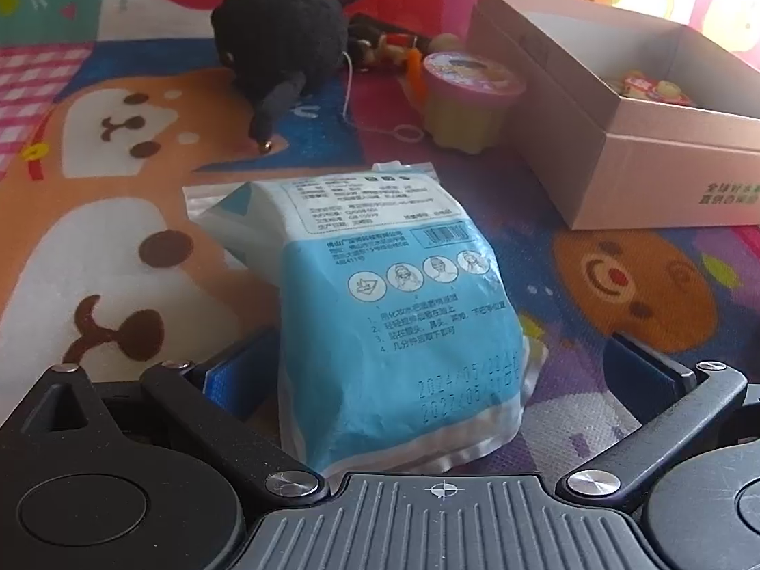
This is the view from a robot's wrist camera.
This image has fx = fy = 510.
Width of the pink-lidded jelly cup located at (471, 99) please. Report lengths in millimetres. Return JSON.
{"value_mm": 45}

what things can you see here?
a packet, a box, a small tub, a black plush, a cartoon-print mat and the gripper

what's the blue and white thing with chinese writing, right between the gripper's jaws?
it's a sealed plastic packet with printed instructions and dates on it.

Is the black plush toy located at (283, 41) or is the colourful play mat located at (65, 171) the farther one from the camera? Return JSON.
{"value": "black plush toy"}

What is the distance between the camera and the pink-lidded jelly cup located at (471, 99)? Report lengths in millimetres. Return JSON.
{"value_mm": 244}

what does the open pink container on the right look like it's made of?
it looks like it's made of cardboard.

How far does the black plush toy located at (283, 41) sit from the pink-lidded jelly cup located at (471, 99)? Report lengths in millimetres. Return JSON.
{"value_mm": 106}

